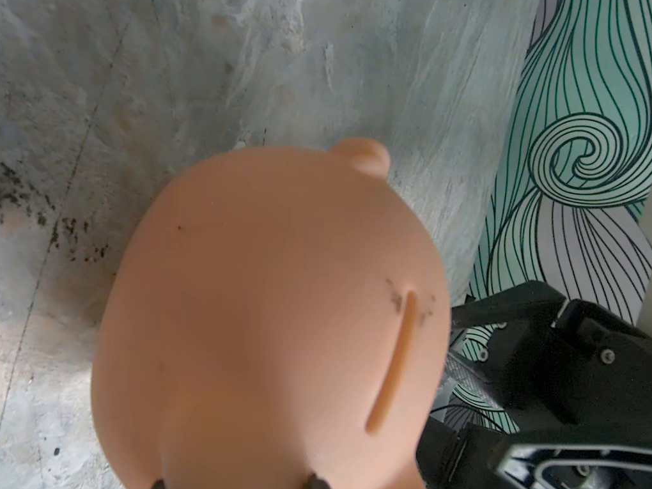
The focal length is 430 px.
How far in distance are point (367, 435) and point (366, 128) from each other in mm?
223

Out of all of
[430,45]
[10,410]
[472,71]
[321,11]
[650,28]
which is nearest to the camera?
[10,410]

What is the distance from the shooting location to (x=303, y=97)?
22.8 centimetres

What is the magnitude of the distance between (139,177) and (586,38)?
25.97 inches

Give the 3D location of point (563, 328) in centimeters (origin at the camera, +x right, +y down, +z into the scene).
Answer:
(11.8, 4.1, 25.4)

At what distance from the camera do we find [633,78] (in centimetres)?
62.4

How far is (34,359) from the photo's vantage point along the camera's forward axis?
0.431 feet

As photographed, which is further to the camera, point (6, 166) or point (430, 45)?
point (430, 45)

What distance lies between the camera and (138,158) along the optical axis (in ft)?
0.489

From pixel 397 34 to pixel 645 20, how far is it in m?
0.457

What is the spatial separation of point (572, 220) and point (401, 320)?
0.666 meters

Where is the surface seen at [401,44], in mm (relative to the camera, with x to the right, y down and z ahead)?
(47, -126, 310)

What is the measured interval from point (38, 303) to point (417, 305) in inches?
4.69

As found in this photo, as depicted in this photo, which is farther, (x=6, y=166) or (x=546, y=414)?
(x=546, y=414)

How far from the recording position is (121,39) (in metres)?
0.132

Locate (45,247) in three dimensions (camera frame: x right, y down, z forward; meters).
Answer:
(-0.092, 0.001, 0.126)

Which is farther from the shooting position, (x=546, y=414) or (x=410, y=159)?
(x=410, y=159)

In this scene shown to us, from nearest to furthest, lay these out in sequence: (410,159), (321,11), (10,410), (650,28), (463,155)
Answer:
(10,410) → (321,11) → (410,159) → (463,155) → (650,28)

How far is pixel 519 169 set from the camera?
2.319 feet

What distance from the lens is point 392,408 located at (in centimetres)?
10.8

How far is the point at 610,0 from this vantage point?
0.614 meters

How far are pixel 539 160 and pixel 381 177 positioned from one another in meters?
0.629

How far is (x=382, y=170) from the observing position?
0.452ft
